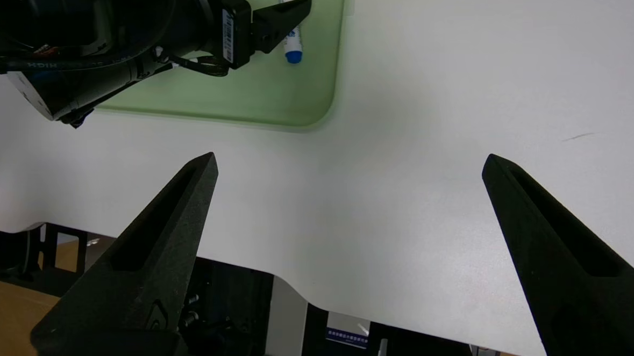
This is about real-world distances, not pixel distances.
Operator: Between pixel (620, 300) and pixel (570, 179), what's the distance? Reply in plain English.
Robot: The distance from pixel (620, 300) to pixel (570, 179) is 25.7 cm.
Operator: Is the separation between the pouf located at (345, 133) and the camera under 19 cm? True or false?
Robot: I don't see the pouf anywhere in the frame.
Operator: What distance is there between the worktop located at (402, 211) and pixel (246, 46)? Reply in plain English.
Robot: The worktop located at (402, 211) and pixel (246, 46) are 19.0 cm apart.
